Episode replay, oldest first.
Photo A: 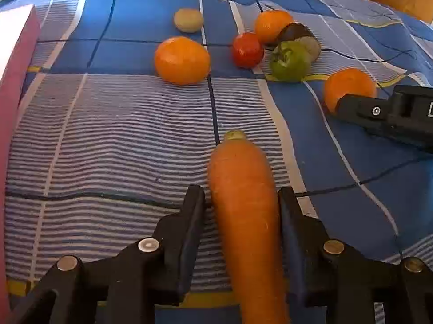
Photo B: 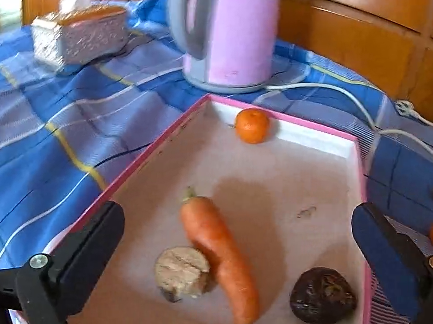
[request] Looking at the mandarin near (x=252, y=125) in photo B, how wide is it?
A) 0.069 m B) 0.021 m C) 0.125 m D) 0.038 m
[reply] D) 0.038 m
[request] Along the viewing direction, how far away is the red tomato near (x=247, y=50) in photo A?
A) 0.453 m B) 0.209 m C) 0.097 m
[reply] B) 0.209 m
